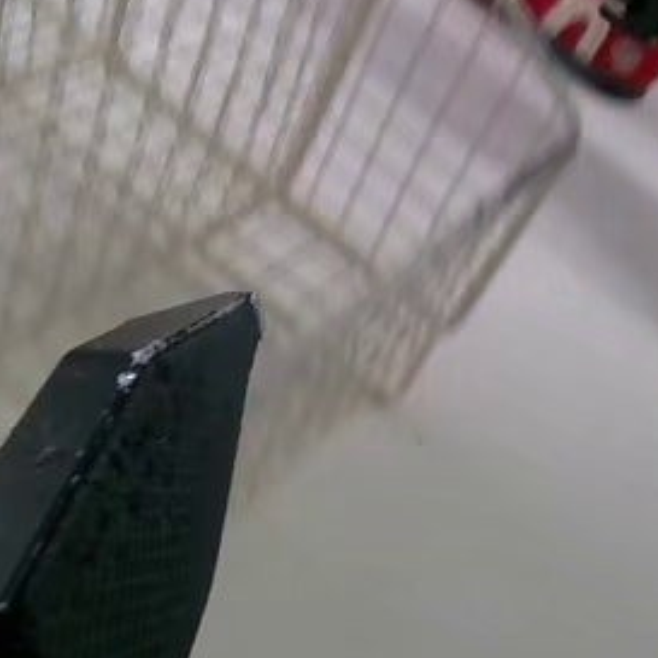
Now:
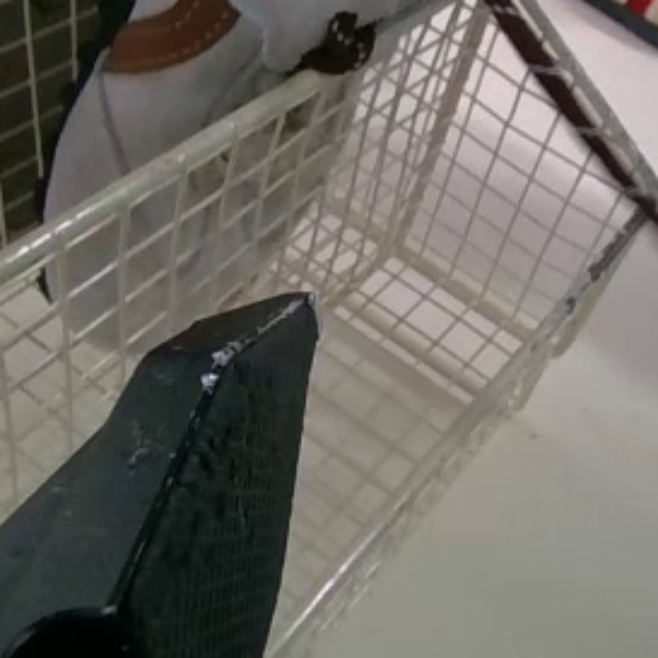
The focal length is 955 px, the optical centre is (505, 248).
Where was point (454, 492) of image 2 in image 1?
[314, 482]
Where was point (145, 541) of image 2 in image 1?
on the gripper
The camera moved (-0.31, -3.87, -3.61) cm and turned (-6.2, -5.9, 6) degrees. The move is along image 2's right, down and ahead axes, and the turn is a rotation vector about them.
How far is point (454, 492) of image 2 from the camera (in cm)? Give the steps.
Same point in image 1: (314, 482)
Lens distortion: small
Without the rotation = (314, 482) rotated by (6.2, 5.9, -6) degrees = (437, 385)
Disparity in y = 385 - 492 = -107 px
Pixels from centre = 385 - 248 = 137 px
Depth = (focal length * move down - pixels from centre * move ahead) / disparity = (955 * (-3.87) - 137 * (-3.61)) / (-107) = (-3695.85 - (-494.57)) / (-107) = -3201.28 / (-107) = 29.9 cm
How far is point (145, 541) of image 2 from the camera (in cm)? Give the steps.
Same point in image 1: it moves with the camera, so can't triangulate
Depth by eye ~ 6.0 cm
